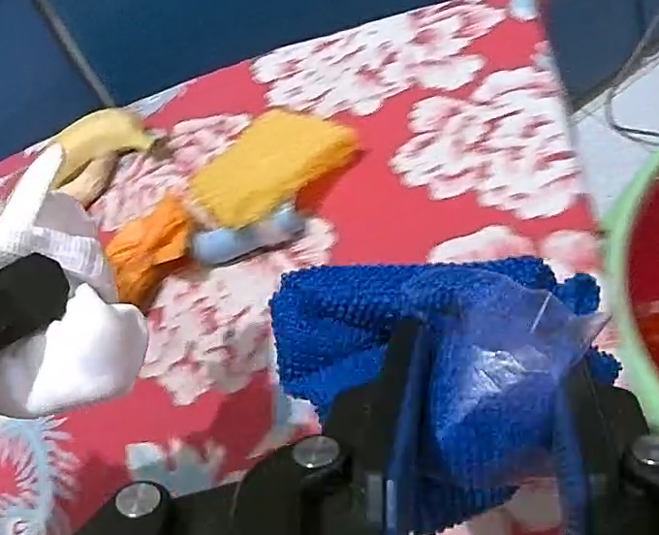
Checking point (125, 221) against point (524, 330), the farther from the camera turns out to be point (125, 221).
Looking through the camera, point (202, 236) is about 305 millimetres away.
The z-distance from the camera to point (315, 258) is 289 millimetres.
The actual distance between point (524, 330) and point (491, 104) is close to 230 millimetres.
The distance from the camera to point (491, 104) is 303 millimetres.
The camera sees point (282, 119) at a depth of 333 millimetres.
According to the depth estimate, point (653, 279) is 301 millimetres from the camera.
